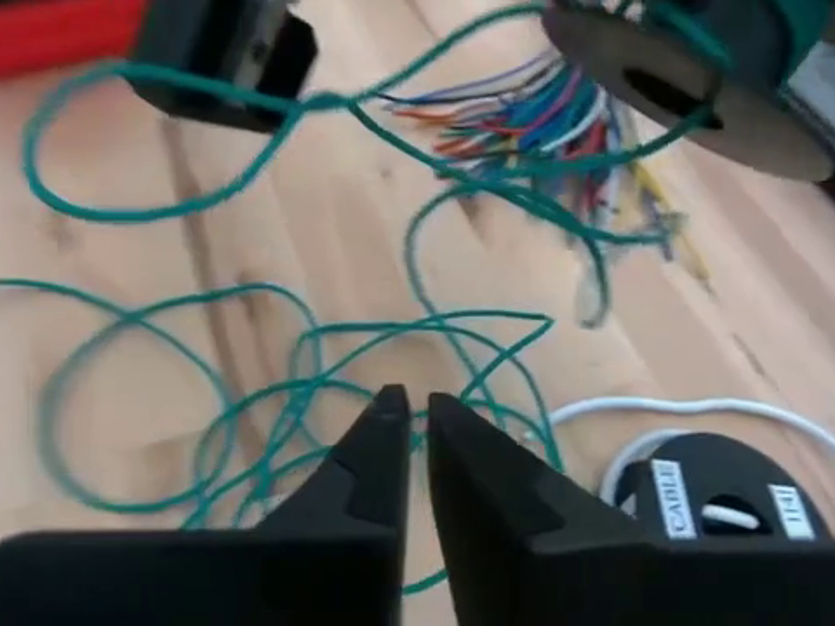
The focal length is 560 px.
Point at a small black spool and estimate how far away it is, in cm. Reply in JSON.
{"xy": [705, 470], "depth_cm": 18.7}
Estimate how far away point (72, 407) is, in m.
0.20
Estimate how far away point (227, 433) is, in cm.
20.3
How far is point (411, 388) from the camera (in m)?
0.22
